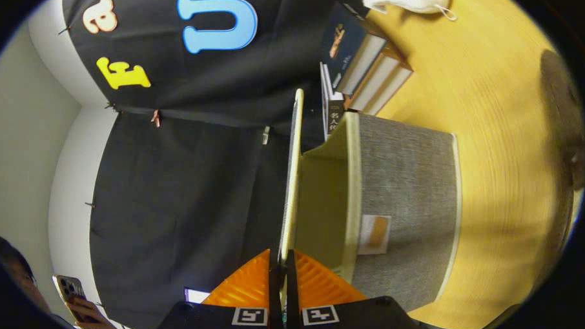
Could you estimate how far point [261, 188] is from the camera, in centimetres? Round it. About 109 cm
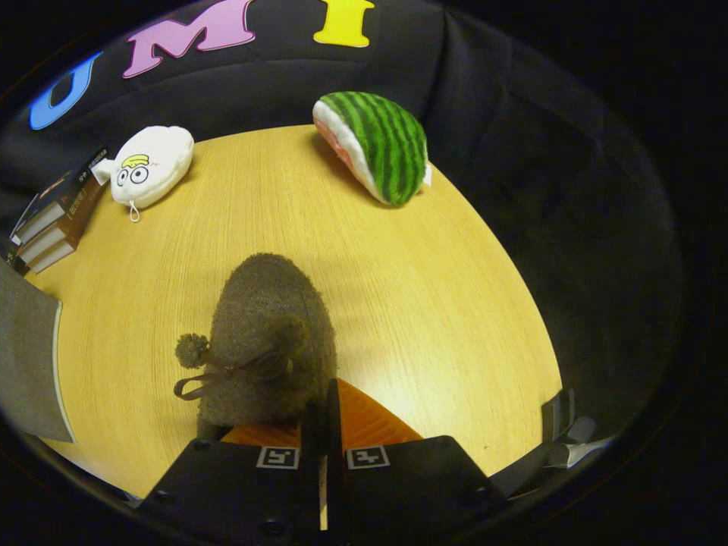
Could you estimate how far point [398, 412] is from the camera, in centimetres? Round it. About 18 cm
